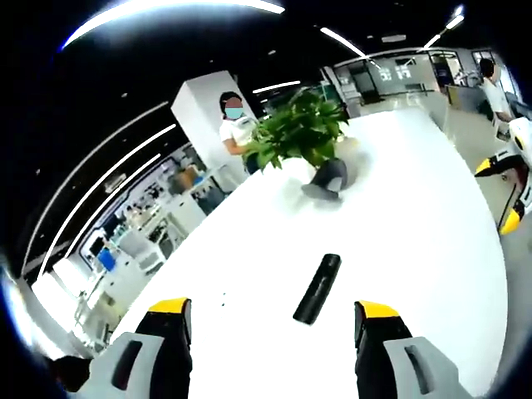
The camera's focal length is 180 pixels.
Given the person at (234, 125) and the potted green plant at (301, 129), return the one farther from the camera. the person
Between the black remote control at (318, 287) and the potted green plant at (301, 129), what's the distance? 41.0 cm
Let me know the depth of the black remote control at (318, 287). 29.1 cm
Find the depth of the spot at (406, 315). 17.2 cm
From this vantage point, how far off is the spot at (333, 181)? 51.9 cm
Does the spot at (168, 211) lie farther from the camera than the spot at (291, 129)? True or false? true
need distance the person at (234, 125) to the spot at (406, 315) 158.1 cm
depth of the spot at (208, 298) 41.6 cm
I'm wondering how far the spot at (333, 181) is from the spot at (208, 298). 50.1 cm
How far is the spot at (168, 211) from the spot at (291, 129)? 221.6 cm
